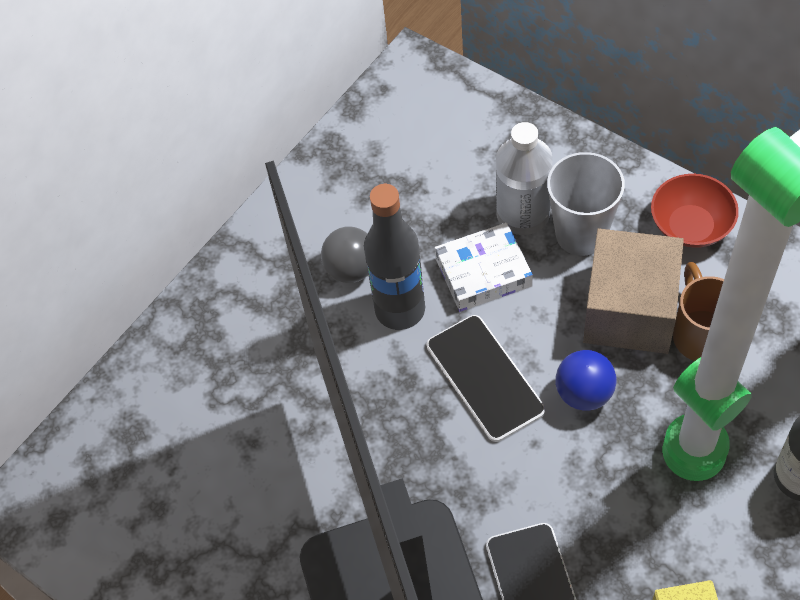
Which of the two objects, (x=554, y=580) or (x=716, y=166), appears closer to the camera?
(x=554, y=580)

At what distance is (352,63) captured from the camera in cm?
179.9

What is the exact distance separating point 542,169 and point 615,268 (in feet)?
0.463

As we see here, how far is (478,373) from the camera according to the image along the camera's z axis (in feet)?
4.898

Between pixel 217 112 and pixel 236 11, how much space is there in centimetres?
13.2

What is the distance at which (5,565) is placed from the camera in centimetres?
169.4

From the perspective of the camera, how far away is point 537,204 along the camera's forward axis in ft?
5.061

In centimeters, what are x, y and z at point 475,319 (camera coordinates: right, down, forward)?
(8.8, 2.3, 152.9)

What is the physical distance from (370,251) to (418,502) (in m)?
0.275

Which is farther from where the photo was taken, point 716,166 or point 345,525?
point 716,166

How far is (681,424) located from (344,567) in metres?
0.391

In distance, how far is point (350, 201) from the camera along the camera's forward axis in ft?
5.366

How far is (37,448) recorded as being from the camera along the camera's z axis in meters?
1.493

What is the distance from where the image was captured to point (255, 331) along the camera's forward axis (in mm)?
1551

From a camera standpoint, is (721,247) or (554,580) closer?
(554,580)

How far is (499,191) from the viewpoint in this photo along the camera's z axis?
1.545m

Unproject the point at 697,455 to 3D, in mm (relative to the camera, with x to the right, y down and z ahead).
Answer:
(314, 164, 1392)
